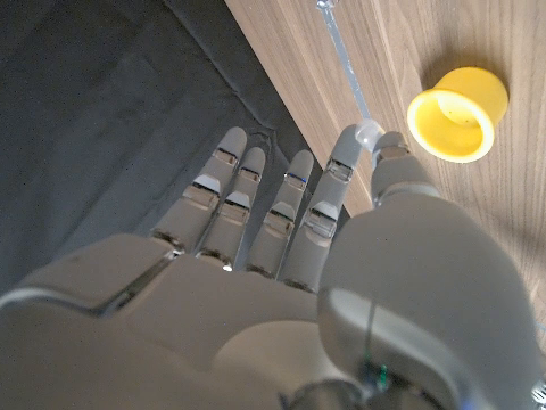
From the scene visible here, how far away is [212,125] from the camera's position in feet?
1.880

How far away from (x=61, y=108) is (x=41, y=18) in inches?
4.71

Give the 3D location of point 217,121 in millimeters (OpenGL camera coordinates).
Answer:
(-121, 171, -576)

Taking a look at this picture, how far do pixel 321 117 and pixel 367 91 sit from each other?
0.551 ft

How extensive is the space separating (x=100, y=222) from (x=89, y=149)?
13.8cm

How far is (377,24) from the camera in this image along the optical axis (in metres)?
0.284

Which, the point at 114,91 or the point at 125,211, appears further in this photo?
the point at 125,211

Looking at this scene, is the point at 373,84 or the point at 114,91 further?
the point at 114,91

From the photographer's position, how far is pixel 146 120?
0.517 m

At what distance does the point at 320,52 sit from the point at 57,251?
1.970ft

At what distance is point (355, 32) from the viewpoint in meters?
0.315

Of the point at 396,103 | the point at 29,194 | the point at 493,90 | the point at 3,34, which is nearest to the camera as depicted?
the point at 493,90

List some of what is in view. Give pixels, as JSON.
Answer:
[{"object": "small clear pipette", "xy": [369, 128]}]

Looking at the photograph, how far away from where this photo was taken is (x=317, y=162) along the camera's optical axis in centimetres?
74.2

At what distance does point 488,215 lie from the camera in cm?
36.2

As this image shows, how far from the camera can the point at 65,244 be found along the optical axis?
0.527 metres

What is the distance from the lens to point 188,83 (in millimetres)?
527

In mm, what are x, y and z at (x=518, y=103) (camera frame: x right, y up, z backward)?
(230, 88, -228)
